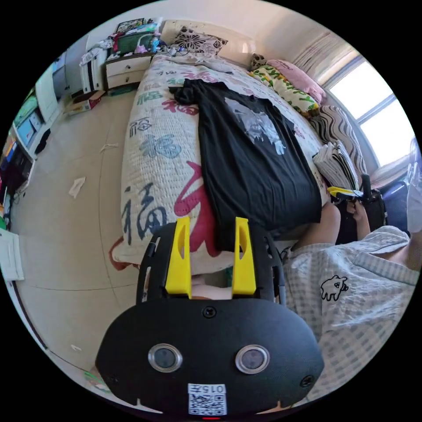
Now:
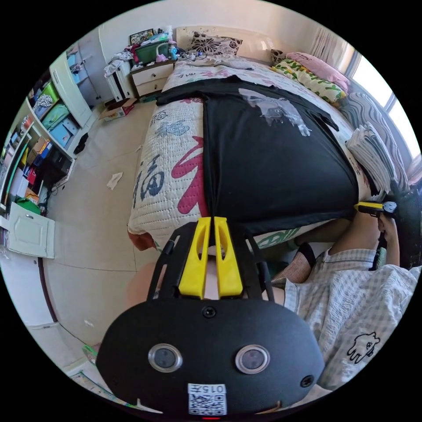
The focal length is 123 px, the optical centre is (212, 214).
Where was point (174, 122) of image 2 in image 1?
[161, 137]
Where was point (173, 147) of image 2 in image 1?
[168, 175]
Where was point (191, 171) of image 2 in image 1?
[195, 208]
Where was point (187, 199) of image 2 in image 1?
[196, 238]
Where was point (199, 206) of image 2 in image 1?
[206, 243]
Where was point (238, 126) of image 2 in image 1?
[227, 150]
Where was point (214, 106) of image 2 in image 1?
[202, 121]
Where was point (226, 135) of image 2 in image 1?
[219, 162]
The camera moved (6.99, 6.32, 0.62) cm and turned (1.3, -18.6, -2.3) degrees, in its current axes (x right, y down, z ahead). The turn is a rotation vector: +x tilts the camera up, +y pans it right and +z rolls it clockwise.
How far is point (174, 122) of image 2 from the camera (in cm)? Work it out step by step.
In image 1: (161, 137)
Lens distortion: too large to triangulate
Estimated depth: about 24.9 cm
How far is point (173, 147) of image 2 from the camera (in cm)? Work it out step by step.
In image 1: (168, 175)
Lens distortion: too large to triangulate
Estimated depth: about 21.2 cm
